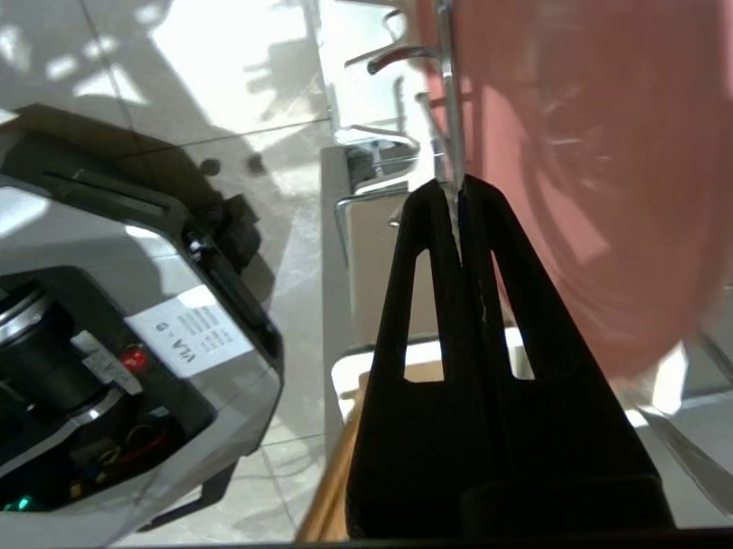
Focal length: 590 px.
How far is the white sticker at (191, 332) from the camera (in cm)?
66.6
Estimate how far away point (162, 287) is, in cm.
60.3
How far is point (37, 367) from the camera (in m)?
0.697
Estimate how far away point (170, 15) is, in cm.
70.8
